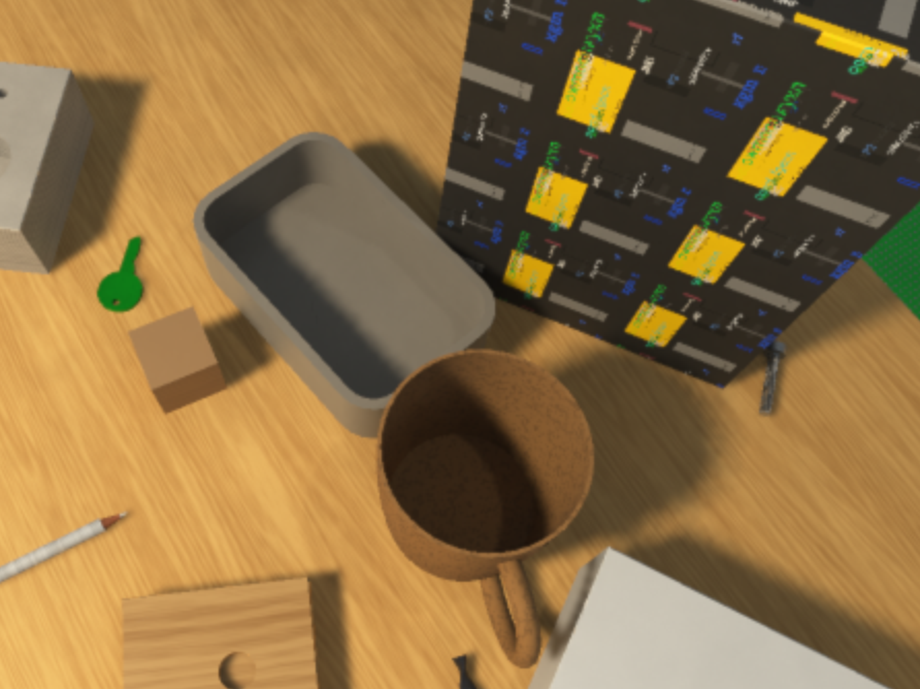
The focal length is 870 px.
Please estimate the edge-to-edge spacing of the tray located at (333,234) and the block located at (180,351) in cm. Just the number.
2.4
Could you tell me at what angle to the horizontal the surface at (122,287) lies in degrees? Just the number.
1
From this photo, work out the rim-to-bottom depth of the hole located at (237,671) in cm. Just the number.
0.6
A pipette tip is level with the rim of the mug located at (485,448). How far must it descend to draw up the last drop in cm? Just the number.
9.2
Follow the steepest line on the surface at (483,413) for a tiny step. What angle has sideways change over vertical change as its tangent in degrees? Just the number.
5
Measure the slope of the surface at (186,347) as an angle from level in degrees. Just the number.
0
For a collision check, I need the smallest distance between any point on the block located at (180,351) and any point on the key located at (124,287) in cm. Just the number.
3.1
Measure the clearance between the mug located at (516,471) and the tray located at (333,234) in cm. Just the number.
0.9
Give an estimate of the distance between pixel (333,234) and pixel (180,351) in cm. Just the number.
12.0
